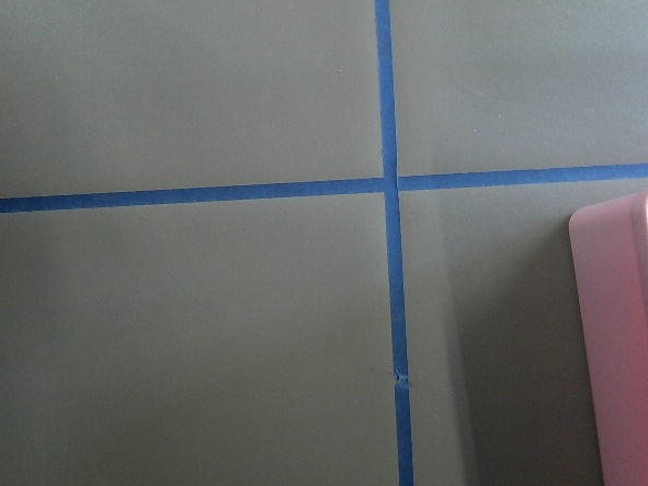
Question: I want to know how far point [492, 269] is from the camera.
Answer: 13.7 in

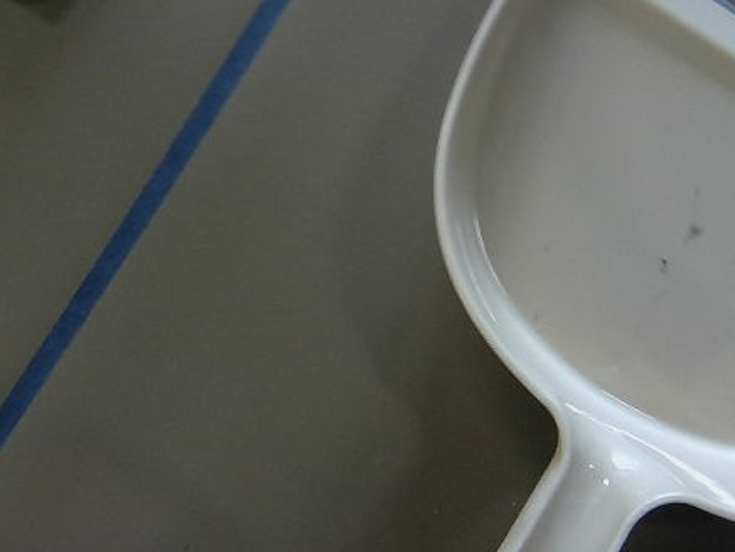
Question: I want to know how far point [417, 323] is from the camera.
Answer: 12.4 in

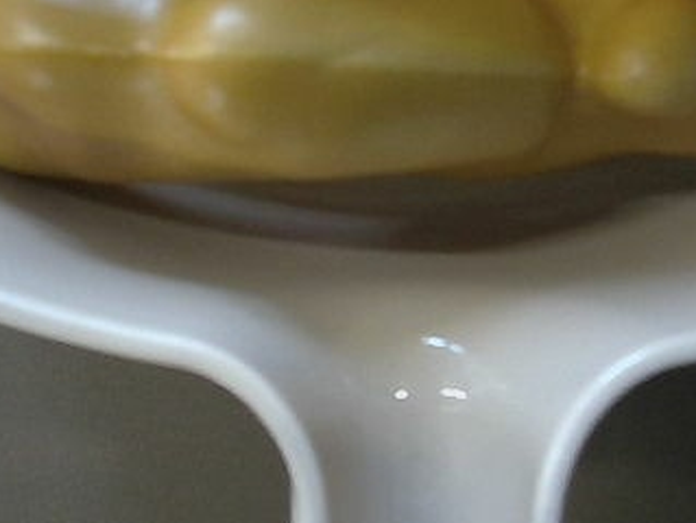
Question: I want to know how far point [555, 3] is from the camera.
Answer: 5.1 in

